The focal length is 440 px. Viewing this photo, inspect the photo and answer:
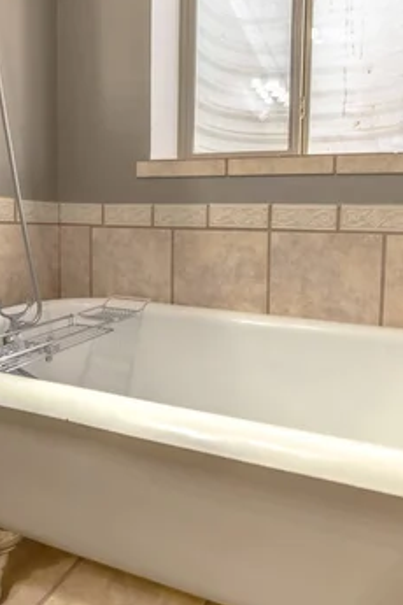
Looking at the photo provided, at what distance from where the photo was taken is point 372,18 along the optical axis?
4.28 ft

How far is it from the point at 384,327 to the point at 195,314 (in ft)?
1.63

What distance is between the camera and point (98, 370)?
1265 millimetres

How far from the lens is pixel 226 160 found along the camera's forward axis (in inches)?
49.4

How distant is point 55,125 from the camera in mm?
1472

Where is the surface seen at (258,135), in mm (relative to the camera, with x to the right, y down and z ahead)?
(206, -598, 1499)

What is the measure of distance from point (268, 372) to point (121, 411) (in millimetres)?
623

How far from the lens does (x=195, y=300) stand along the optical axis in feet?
4.46

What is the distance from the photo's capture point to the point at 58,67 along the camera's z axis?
56.8 inches

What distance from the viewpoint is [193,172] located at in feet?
4.27

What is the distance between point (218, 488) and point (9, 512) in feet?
1.50

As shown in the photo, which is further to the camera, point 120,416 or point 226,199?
point 226,199

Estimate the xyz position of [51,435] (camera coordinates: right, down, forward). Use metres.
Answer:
(-0.23, 0.20, 0.75)

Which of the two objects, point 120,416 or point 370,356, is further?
point 370,356

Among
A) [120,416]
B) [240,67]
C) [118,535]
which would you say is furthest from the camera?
[240,67]

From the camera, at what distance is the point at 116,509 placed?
748mm

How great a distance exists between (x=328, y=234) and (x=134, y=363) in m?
0.65

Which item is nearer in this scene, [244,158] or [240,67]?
[244,158]

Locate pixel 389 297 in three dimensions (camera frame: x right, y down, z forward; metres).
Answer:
(0.50, -0.02, 1.14)

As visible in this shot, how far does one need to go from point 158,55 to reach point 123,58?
11cm

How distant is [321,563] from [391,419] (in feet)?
1.64

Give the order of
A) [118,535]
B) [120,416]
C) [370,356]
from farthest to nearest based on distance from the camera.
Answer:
[370,356] → [118,535] → [120,416]

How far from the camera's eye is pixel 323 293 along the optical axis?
3.98 ft
